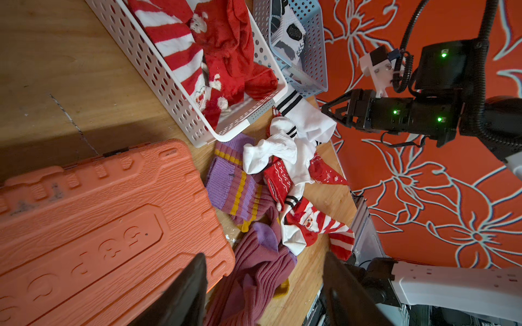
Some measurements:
[request] To back off from the striped Santa sock near (x=164, y=17), should the gripper head right or left in the camera's view?
[reply] right
[request] If the orange case near (x=106, y=224) were slid straight up to the top edge of the photo, would it still be in the right half?
[reply] no
